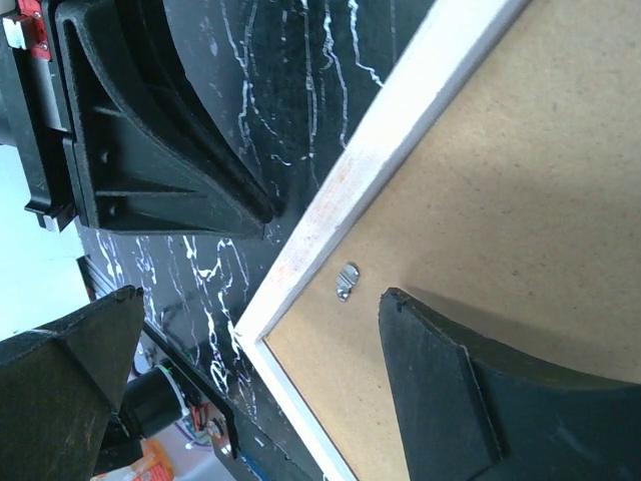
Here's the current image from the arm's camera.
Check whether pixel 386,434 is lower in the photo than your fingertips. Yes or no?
yes
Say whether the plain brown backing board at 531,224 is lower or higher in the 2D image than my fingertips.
higher
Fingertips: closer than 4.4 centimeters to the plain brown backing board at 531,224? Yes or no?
no
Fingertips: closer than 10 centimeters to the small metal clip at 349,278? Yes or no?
yes
